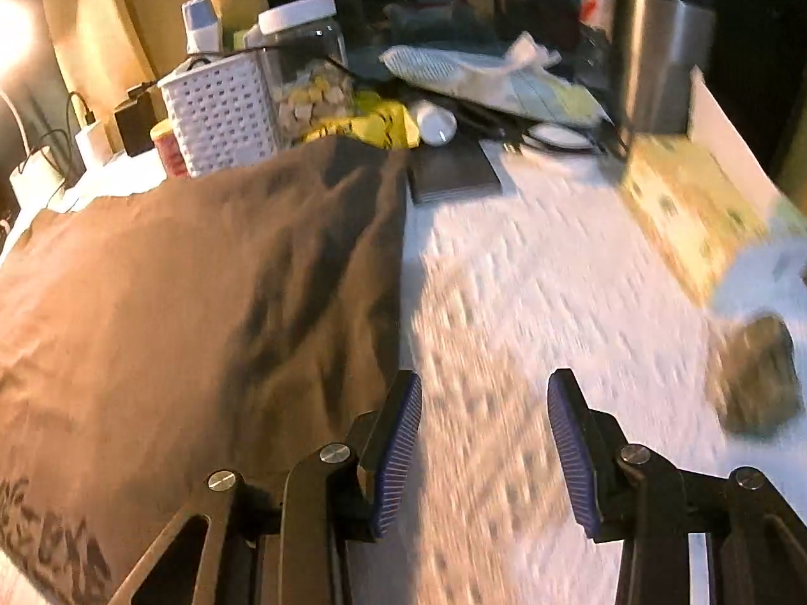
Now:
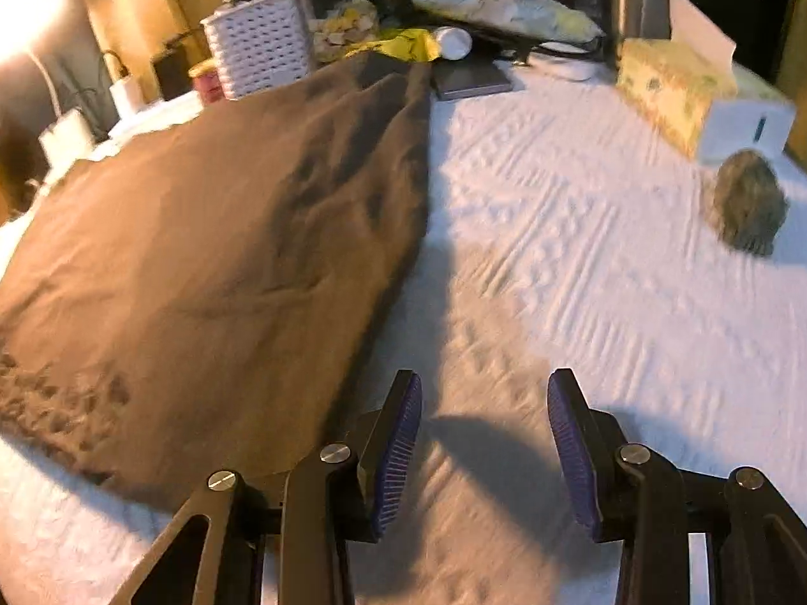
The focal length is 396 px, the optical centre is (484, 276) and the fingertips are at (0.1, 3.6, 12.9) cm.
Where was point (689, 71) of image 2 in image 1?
[712, 200]
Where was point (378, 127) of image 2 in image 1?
[342, 255]
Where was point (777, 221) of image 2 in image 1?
[789, 416]
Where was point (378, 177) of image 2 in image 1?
[339, 337]
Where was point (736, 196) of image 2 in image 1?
[749, 385]
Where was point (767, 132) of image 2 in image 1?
[788, 269]
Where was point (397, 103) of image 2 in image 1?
[367, 214]
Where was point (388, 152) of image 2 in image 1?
[351, 298]
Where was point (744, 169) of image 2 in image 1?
[762, 349]
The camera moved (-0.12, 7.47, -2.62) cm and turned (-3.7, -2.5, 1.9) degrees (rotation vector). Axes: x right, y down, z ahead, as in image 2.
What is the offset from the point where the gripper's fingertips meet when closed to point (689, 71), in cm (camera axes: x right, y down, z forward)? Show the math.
Same point in image 1: (712, 200)
Lens distortion: too large to triangulate
Depth ≈ 20.7 cm
Right of the camera ≈ 13.4 cm
Down from the camera ≈ -13.4 cm
Offset = (right, down, depth) − fingertips = (13.4, -13.4, 20.7) − (0.1, 3.6, 12.9) = (13.3, -17.0, 7.8) cm
Is that point where the fingertips would close? no
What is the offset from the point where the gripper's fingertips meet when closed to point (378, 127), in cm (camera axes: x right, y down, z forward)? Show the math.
Same point in image 1: (342, 255)
Lens distortion: too large to triangulate
Depth ≈ 24.2 cm
Right of the camera ≈ -7.0 cm
Down from the camera ≈ -9.8 cm
Offset = (right, down, depth) − fingertips = (-7.0, -9.8, 24.2) − (0.1, 3.6, 12.9) = (-7.1, -13.4, 11.3) cm
Is that point where the fingertips would close? no
